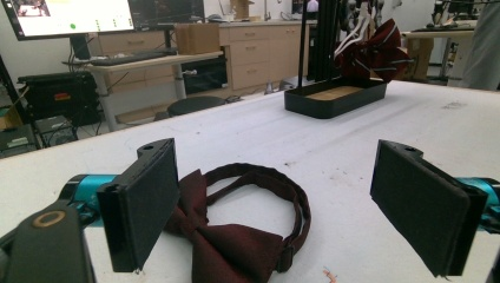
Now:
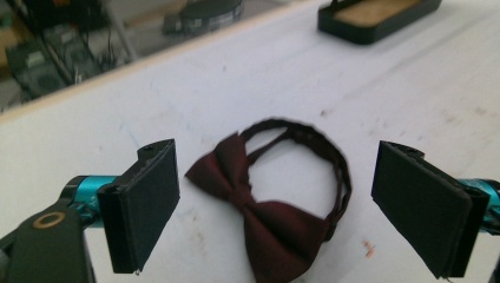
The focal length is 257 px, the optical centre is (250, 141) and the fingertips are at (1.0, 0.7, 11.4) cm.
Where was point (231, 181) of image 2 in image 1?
[185, 209]
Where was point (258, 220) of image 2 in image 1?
[208, 243]
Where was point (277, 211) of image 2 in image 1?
[229, 232]
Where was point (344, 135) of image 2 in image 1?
[306, 180]
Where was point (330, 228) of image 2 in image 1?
[286, 249]
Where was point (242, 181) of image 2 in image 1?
[197, 210]
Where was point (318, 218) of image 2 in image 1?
[274, 234]
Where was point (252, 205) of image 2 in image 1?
[204, 228]
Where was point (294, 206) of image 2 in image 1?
[248, 227]
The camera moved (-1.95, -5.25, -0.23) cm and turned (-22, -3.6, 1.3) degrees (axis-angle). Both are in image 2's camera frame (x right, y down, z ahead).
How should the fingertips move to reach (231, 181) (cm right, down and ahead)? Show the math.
Match in image 1: (185, 209)
Lens distortion: small
With the camera's turn undone = (185, 209) rotated by (22, 3.6, -1.3) degrees = (204, 110)
Parallax in y = 110 - 181 = -71 px
Pixels from centre = 110 - 141 = -31 px
Depth = (focal length * move down - pixels from centre * move ahead) / parallax = (257 * (-5.25) - (-31) * (-0.23)) / (-71) = (-1349.25 - 7.13) / (-71) = -1356.38 / (-71) = 19.1 cm
Right of the camera = (x - centre x) * depth / focal length = (231 - 250) * 19.1 / 257 = -1.4 cm
Down from the camera = (y - centre y) * depth / focal length = (181 - 141) * 19.1 / 257 = 3.0 cm
From the fingertips = (right, down, depth) - fingertips = (-1.4, 3.0, 19.1) - (1.0, 0.7, 11.4) = (-2.4, 2.3, 7.7) cm
Between the fingers? no
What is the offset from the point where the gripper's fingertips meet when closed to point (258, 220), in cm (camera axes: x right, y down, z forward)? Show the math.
Match in image 1: (208, 243)
Lens distortion: small
With the camera's turn undone = (208, 243) rotated by (22, 3.6, -1.3) degrees = (228, 140)
Parallax in y = 140 - 220 = -80 px
Pixels from centre = 140 - 141 = -1 px
Depth = (focal length * move down - pixels from centre * move ahead) / parallax = (257 * (-5.25) - (-1) * (-0.23)) / (-80) = (-1349.25 - 0.23) / (-80) = -1349.48 / (-80) = 16.9 cm
Right of the camera = (x - centre x) * depth / focal length = (258 - 250) * 16.9 / 257 = 0.5 cm
Down from the camera = (y - centre y) * depth / focal length = (220 - 141) * 16.9 / 257 = 5.2 cm
From the fingertips = (right, down, depth) - fingertips = (0.5, 5.2, 16.9) - (1.0, 0.7, 11.4) = (-0.5, 4.5, 5.5) cm
Between the fingers? no
